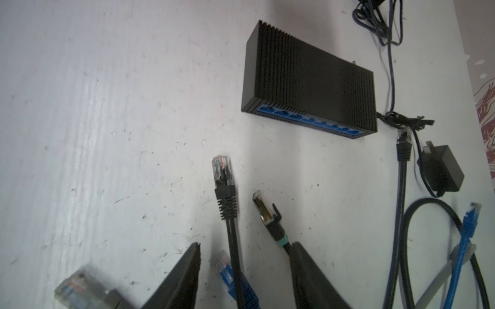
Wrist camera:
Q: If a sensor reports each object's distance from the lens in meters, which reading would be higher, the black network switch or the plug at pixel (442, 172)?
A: the plug
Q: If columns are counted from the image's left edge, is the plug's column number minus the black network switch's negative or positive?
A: positive
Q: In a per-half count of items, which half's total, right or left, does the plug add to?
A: right
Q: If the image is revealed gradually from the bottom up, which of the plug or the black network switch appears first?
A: the plug
